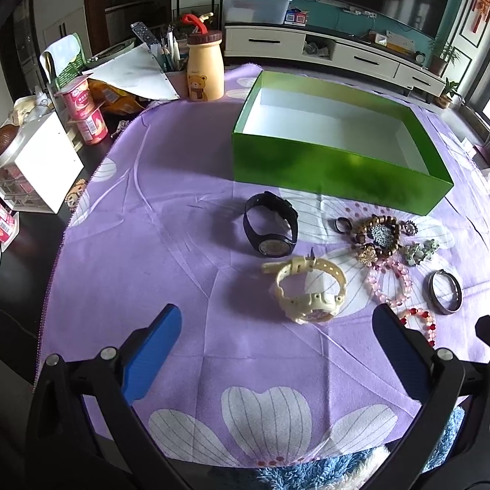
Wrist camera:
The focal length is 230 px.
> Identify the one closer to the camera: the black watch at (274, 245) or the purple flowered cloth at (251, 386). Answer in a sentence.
Comparing how far the black watch at (274, 245) and the purple flowered cloth at (251, 386) are from the camera, the nearer is the purple flowered cloth.
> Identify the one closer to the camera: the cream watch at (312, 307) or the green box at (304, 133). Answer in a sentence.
Comparing how far the cream watch at (312, 307) and the green box at (304, 133) are from the camera, the nearer is the cream watch.
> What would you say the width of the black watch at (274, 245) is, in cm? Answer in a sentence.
The black watch at (274, 245) measures 5.7 cm across.
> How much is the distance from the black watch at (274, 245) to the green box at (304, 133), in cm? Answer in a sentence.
The distance separating the black watch at (274, 245) and the green box at (304, 133) is roughly 21.7 cm.
